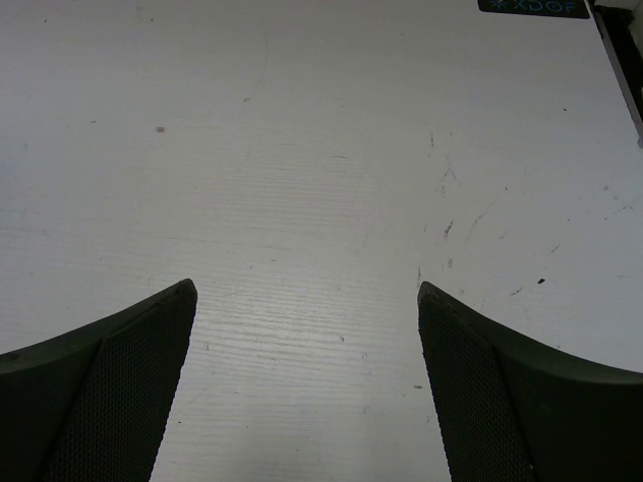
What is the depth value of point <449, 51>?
Depth: 0.367 meters.
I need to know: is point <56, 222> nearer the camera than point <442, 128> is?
Yes
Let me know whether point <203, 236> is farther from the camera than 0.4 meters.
No
